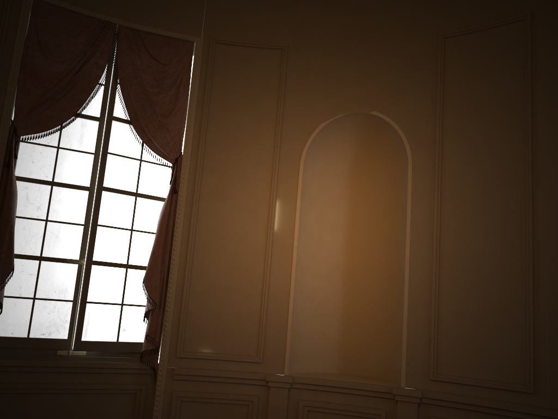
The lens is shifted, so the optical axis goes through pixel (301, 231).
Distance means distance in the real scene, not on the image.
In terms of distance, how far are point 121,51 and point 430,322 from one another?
3406 millimetres

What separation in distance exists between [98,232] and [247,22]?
2.30 meters

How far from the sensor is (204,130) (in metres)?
4.22

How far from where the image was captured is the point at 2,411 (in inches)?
144

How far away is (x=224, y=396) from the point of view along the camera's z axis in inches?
153

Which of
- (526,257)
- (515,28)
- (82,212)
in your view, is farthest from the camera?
(82,212)

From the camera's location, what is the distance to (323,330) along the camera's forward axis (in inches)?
170

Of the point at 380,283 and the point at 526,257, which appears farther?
the point at 380,283

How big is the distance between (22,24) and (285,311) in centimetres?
309

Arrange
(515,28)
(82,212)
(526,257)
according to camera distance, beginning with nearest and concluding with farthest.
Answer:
(526,257)
(515,28)
(82,212)

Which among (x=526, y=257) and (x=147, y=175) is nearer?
(x=526, y=257)

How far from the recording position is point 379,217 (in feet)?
14.5

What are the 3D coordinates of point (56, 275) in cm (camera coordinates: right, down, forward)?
(-198, 35, 392)

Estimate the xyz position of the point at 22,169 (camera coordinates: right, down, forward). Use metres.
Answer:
(-2.26, -0.51, 3.92)

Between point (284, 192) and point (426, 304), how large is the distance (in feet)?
4.91

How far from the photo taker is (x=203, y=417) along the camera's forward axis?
12.7 ft

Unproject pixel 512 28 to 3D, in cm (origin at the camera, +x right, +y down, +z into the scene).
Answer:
(165, -159, 378)

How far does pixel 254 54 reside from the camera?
440 centimetres

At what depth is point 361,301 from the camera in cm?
436

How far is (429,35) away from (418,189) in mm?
1349

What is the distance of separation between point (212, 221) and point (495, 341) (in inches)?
94.8

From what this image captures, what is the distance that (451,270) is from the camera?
3.70 m
